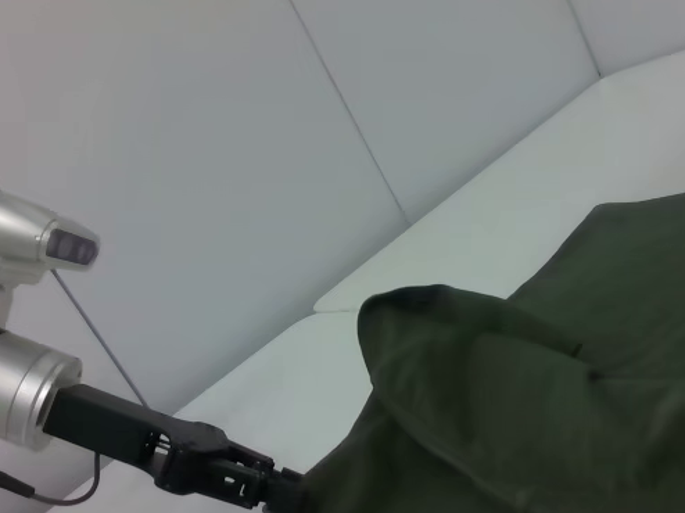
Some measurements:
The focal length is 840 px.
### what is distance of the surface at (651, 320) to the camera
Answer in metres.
0.511 metres.

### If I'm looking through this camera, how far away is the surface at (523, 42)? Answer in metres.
1.152 metres.

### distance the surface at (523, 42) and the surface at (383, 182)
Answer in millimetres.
That's roughly 307 millimetres.

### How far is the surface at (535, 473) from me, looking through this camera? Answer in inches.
It's about 16.6 inches away.

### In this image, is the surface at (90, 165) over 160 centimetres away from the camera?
No

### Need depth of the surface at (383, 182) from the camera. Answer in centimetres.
102.5 centimetres or so.

